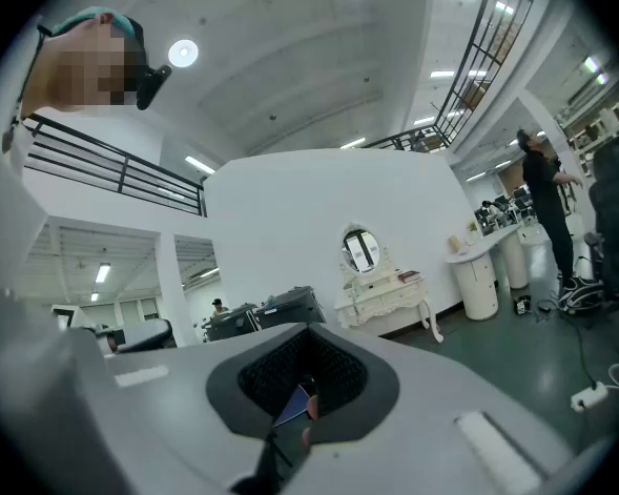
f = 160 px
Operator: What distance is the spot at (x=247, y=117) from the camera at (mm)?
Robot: ~3663 millimeters.
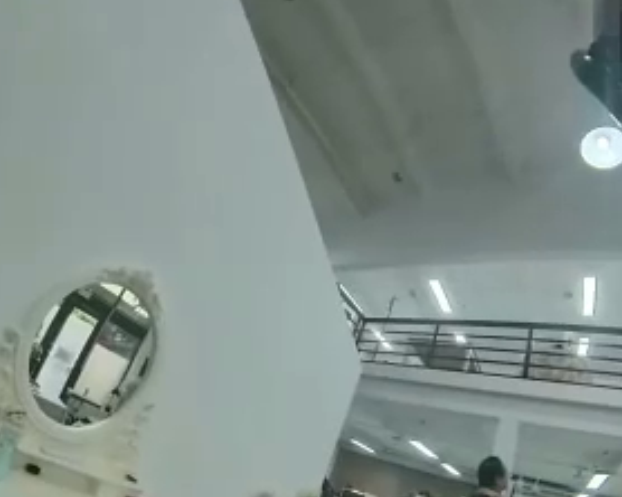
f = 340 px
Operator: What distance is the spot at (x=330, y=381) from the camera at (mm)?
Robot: ~2117 millimeters.
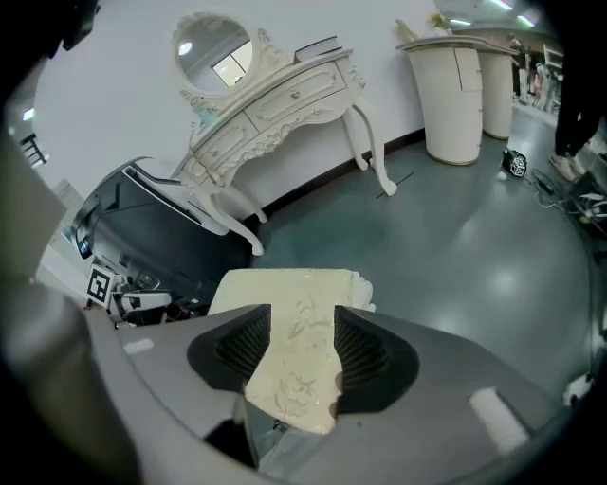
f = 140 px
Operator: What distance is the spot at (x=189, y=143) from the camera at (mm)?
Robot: ~456 millimeters.
